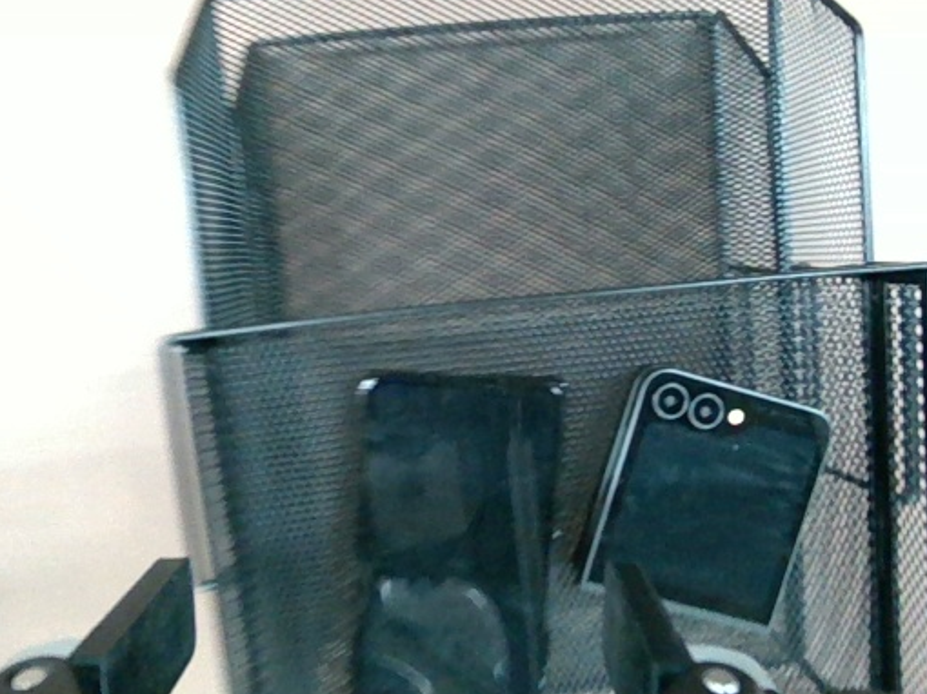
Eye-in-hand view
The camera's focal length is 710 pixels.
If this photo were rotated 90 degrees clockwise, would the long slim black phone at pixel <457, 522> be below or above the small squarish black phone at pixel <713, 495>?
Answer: above
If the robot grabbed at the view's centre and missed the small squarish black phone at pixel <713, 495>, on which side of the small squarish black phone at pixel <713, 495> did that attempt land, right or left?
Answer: left
